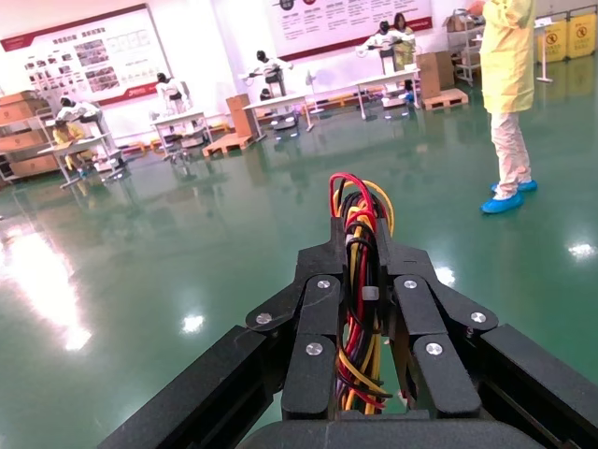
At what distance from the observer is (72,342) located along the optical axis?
101.03 inches

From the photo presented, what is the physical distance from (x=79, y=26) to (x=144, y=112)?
167.5cm

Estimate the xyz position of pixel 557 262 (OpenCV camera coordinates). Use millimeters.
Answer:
(1393, 204, 2077)

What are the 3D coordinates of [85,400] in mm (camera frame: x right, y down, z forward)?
(-1024, 851, 2028)

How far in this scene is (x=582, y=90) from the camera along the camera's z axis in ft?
17.502

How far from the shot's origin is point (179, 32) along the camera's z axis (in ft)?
23.932

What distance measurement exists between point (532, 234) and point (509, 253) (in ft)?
0.858

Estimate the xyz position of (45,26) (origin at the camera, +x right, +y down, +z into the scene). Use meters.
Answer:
(-4.327, -3.387, 7.325)

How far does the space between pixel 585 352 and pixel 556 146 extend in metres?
2.821

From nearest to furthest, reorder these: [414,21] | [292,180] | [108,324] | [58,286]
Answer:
[108,324] → [58,286] → [292,180] → [414,21]

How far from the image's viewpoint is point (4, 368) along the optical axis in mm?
2489

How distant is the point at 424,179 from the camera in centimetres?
372.9

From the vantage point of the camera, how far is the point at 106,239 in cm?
424.0

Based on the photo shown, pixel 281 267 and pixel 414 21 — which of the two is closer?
pixel 281 267

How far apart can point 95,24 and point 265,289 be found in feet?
22.657

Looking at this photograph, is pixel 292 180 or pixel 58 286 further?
pixel 292 180

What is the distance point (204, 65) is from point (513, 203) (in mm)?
6312

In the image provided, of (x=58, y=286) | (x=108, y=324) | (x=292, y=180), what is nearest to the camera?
(x=108, y=324)

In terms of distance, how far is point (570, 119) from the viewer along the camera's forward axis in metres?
4.311

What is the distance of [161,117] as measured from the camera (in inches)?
300.51

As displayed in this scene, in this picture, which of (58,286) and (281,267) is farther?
(58,286)

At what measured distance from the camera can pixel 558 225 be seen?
2399 millimetres

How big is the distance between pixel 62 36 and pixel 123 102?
1.380 m
